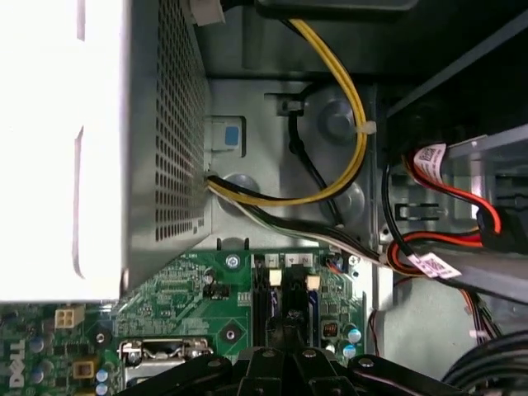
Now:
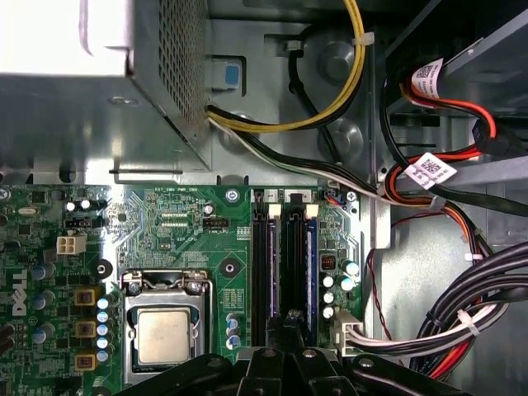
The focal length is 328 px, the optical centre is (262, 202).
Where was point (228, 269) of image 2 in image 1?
[229, 335]
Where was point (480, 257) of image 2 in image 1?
[485, 335]
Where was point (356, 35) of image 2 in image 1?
[358, 124]
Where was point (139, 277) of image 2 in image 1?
[138, 346]
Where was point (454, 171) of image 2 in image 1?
[458, 273]
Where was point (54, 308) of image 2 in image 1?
[52, 379]
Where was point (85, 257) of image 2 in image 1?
[84, 326]
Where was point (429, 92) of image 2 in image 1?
[432, 175]
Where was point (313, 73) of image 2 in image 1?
[313, 131]
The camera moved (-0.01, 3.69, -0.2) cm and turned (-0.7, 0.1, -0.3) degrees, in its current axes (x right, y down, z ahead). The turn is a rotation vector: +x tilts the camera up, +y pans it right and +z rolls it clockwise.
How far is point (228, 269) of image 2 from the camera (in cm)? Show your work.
Same point in image 1: (229, 335)
Lens distortion: small
Corrected for the turn = (229, 335) rotated by (0.7, -0.1, 0.3) degrees = (228, 330)
Disparity in y = 330 − 269 = 61 px
Pixels from centre = 330 − 202 = 128 px
Depth = (focal length × move down − pixels from centre × move ahead) ÷ disparity = (328 × 3.69 − 128 × (-0.2)) ÷ 61 = (1210.32 − (-25.6)) ÷ 61 = 1235.92 ÷ 61 = 20.3 cm
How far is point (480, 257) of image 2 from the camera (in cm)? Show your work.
Same point in image 1: (485, 335)
Lens distortion: small
Corrected for the turn = (485, 335) rotated by (0.7, -0.1, 0.3) degrees = (482, 331)
Disparity in y = 331 − 257 = 74 px
Pixels from centre = 331 − 202 = 129 px
Depth = (focal length × move down − pixels from centre × move ahead) ÷ disparity = (328 × 3.69 − 129 × (-0.2)) ÷ 74 = (1210.32 − (-25.8)) ÷ 74 = 1236.12 ÷ 74 = 16.7 cm
